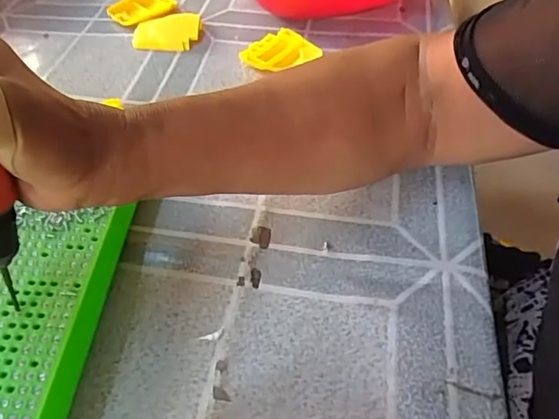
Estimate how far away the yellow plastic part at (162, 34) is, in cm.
52.6
